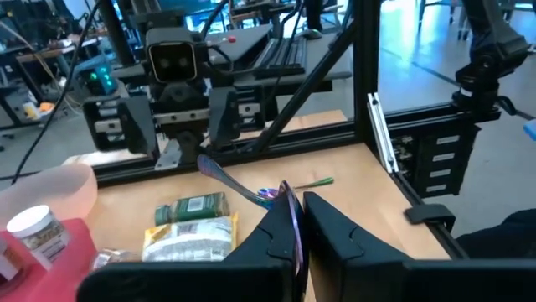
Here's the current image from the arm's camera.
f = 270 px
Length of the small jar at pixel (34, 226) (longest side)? 7.0 cm.
